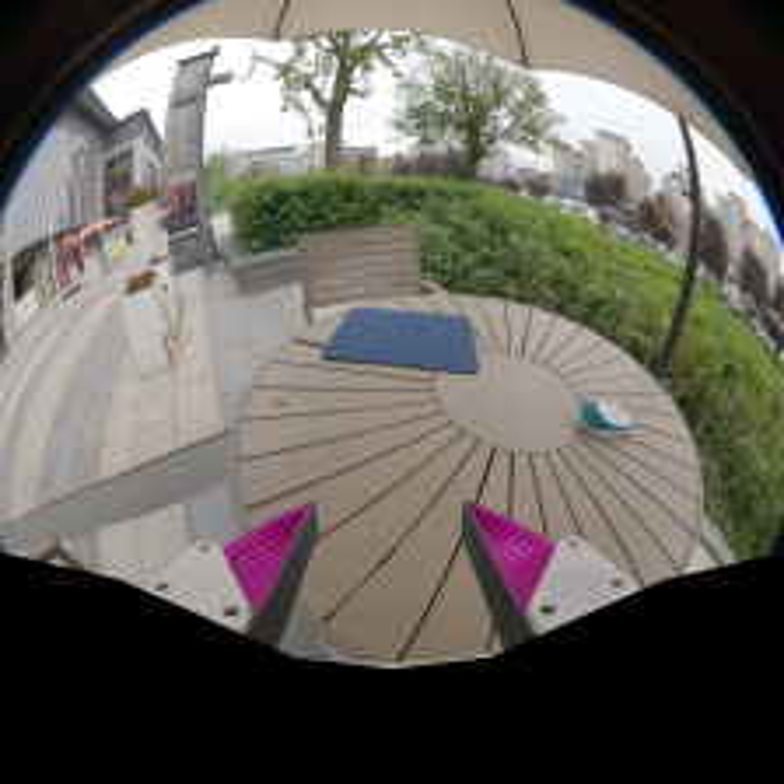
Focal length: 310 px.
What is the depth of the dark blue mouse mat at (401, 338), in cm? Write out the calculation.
Real span: about 25.8 cm
Edge pixels: (336, 331), (475, 346)
Span in the image = sqrt((475 - 336)^2 + (346 - 331)^2) = 140 px
Distance = focal length * real span / span in the image = 310 * 25.8 / 140 = 57.1 cm
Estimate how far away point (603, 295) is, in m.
1.388
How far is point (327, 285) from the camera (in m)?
1.040
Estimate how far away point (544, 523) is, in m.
0.273
